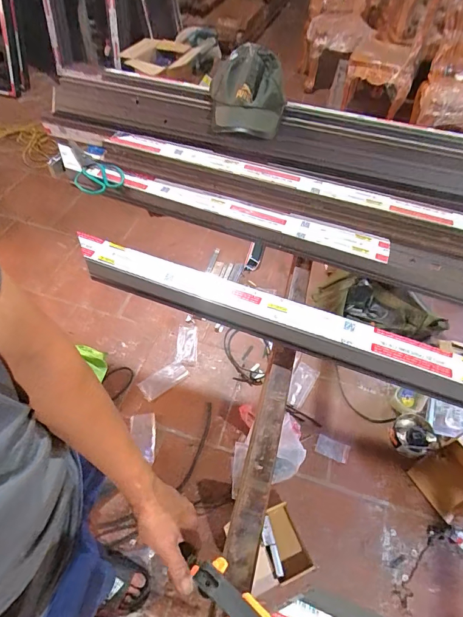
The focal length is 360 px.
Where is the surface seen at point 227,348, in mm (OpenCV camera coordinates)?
(-17, 169, 1529)

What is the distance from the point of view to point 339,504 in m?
1.232

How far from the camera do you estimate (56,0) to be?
2.144 m

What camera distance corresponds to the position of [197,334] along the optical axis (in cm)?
154.8

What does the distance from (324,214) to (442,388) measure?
0.380m

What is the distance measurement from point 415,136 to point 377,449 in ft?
3.433

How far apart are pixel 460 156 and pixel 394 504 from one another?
109.6cm

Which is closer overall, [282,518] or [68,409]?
[68,409]

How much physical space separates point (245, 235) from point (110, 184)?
0.974 ft

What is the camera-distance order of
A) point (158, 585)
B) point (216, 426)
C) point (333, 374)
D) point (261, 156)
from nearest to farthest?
1. point (261, 156)
2. point (158, 585)
3. point (216, 426)
4. point (333, 374)

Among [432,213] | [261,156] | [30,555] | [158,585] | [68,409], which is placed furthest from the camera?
[158,585]

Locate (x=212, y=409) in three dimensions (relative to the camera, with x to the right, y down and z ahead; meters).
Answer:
(-0.072, 0.382, 1.380)

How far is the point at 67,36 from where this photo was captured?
7.318ft

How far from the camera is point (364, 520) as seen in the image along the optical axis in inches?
47.44

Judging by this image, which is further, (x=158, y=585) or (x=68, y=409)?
(x=158, y=585)

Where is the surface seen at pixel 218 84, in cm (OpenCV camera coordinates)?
(-2.8, -48.9, 79.5)

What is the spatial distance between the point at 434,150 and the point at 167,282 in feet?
2.297

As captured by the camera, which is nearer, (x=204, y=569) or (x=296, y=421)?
(x=204, y=569)

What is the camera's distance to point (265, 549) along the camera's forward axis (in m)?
1.107

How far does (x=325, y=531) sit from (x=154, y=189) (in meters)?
1.154

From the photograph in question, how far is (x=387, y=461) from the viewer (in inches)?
52.14

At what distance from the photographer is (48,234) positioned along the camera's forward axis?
178.1 cm

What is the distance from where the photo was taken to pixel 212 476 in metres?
1.242
